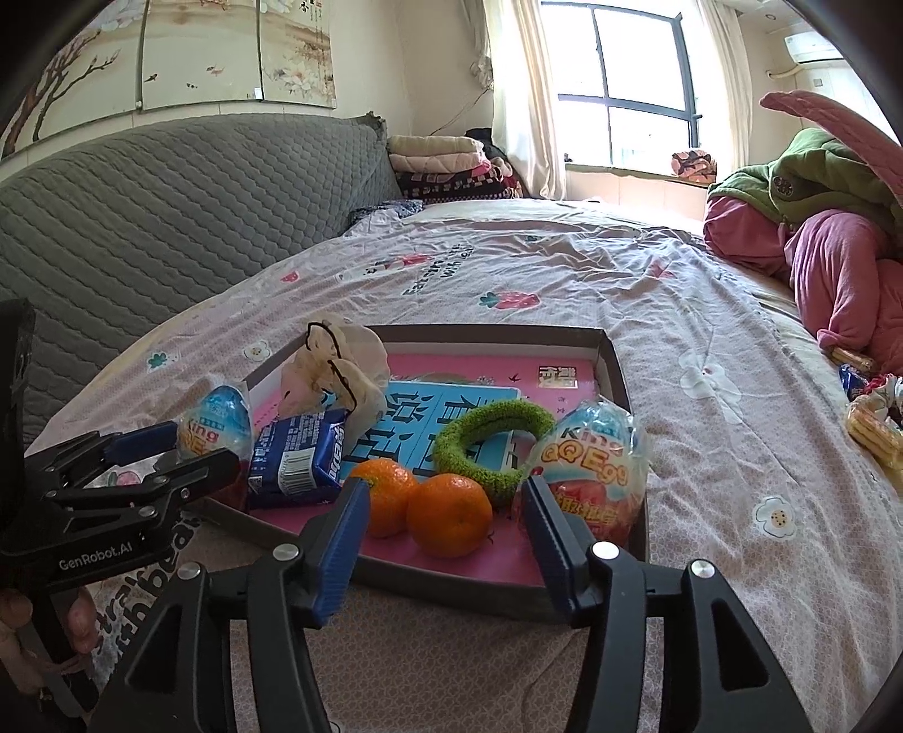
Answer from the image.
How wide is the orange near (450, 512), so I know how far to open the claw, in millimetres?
About 37 mm.
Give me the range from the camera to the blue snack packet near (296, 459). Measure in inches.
7.1 in.
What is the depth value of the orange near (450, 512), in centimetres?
That's 13.9 cm.
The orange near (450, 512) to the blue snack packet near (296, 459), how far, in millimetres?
Roughly 96 mm in a straight line.
